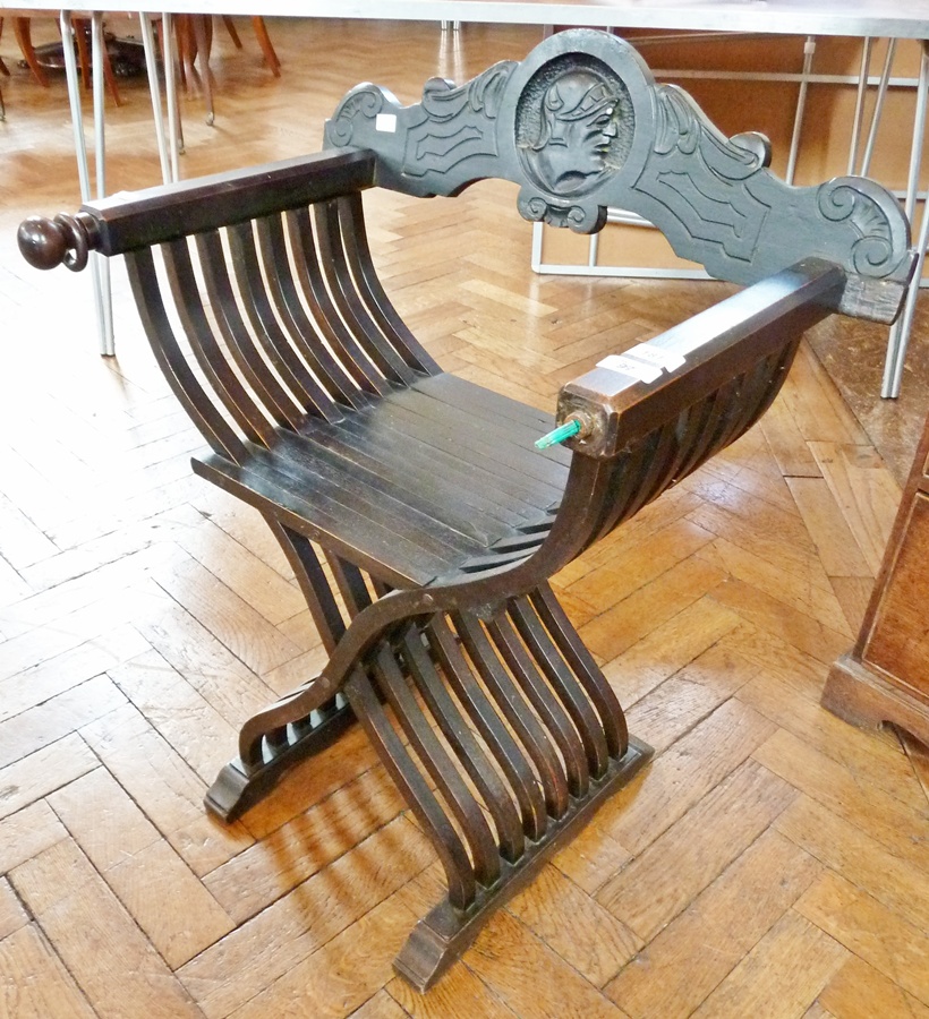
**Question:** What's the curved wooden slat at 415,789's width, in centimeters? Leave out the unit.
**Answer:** 3

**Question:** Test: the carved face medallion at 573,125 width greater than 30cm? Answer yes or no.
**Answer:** no

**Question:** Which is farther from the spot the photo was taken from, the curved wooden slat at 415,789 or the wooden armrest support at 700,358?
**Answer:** curved wooden slat

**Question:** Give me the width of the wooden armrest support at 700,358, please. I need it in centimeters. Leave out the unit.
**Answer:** 7

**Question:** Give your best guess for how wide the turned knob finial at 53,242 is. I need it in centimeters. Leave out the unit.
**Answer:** 6

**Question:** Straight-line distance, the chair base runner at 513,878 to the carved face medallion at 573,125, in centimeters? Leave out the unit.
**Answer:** 88

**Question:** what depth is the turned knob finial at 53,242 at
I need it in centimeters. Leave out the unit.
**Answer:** 157

